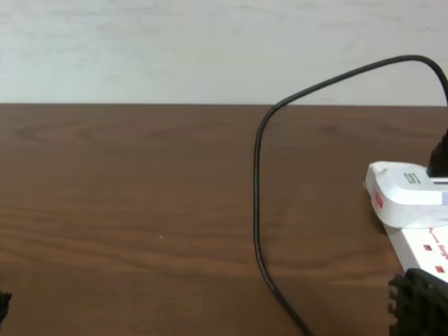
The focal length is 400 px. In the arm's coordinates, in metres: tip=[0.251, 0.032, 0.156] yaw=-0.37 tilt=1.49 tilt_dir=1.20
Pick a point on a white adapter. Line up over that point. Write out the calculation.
White adapter: pixel (422, 204)
Going straight down, the gripper lands: below the image
Gap right in the image ≈ 0.174 m
Gap up in the image ≈ 0.189 m
Image right, in the arm's axes = (cos(yaw), sin(yaw)) = (cos(-0.37), sin(-0.37)) = (0.932, -0.362)
Image up, in the arm's axes = (-sin(yaw), cos(yaw)) = (0.362, 0.932)
Move = gap right · image right + gap up · image up = 0.174 · (0.932, -0.362) + 0.189 · (0.362, 0.932) = (0.231, 0.113) m
Target = tip + move = (0.251, 0.032) + (0.231, 0.113) = (0.482, 0.145) m
Distance to move = √(0.231² + 0.113²) = 0.257 m
Already lined up (within 0.02 m)? 0.257 ≥ 0.02, so no
